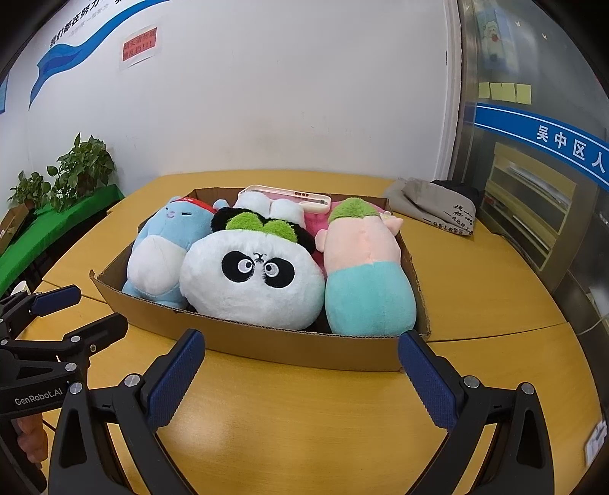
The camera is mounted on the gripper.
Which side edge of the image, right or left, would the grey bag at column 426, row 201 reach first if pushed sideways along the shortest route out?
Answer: right
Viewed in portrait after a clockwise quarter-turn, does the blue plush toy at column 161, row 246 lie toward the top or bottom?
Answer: top
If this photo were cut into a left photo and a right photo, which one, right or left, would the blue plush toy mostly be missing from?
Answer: right
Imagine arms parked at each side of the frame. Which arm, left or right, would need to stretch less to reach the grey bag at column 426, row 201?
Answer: right
